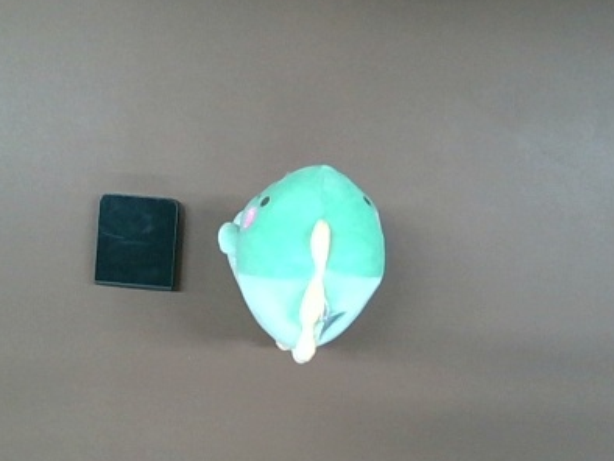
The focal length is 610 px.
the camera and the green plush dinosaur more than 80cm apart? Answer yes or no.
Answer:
No
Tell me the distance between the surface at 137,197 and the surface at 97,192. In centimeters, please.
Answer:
4.0cm
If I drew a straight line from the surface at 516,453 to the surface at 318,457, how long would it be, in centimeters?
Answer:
19.2cm
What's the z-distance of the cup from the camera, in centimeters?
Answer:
Cup not found
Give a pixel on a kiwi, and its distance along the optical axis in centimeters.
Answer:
No kiwi in view
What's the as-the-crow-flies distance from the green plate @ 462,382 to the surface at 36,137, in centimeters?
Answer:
Not in view
